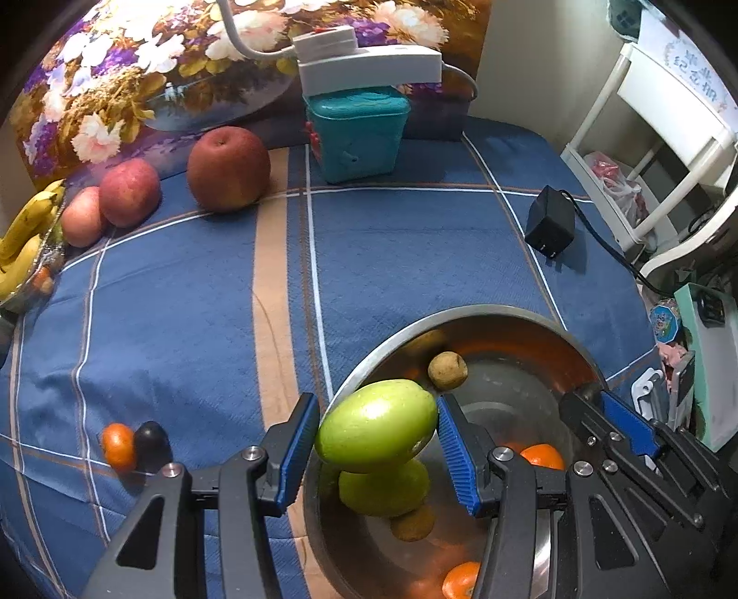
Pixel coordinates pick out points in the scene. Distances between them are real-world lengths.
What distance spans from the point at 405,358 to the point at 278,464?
112mm

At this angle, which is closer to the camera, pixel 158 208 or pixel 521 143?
pixel 158 208

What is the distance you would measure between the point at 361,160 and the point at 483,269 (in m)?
0.14

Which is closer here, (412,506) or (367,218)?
(412,506)

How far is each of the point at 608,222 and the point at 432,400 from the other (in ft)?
1.53

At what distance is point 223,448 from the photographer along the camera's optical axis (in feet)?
0.52

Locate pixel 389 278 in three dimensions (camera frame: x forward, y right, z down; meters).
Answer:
(0.209, 0.011, -0.034)

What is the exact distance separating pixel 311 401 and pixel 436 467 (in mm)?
111

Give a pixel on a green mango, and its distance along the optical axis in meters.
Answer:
[376, 425], 0.098 meters

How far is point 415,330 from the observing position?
16.6cm

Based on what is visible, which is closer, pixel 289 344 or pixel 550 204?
pixel 289 344

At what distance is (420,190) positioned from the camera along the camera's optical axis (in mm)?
250

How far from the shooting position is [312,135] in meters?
0.21

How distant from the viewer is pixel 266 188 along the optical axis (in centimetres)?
23.4

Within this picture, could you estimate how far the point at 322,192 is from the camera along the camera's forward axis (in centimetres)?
23.7

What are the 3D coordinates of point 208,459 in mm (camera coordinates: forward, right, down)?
(154, -113, 92)

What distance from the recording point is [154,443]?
136 millimetres

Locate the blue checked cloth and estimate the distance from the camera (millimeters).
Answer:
[184, 300], 187 millimeters

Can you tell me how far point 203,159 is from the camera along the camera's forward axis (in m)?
0.17
